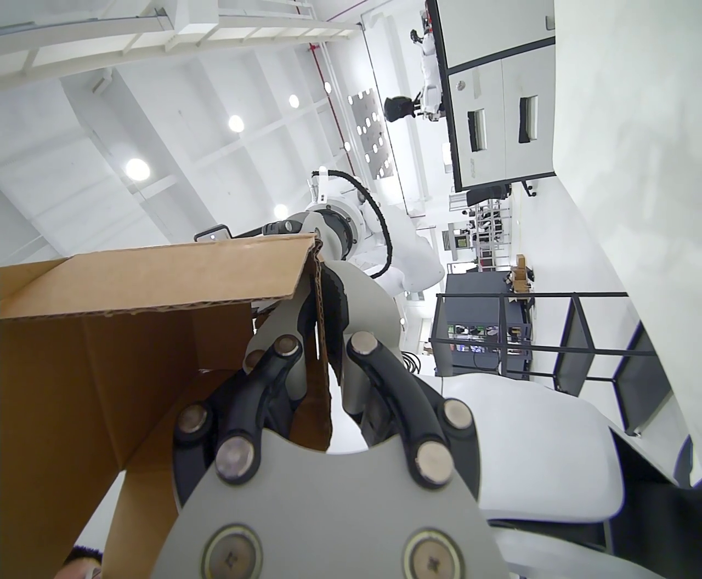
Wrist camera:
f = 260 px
Query: I want to know how far pixel [273, 88] is from pixel [513, 506]. [m] Roughly is fine. Format: JSON
Result: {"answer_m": 6.7}
Query: How far is pixel [81, 19] from where the picture was taken (m)? Roughly is fine. Format: JSON
Result: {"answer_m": 2.8}
Query: Which of pixel [418, 200] and pixel [273, 88] is at the greater distance from the camera? Format: JSON
Result: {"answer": "pixel [418, 200]"}
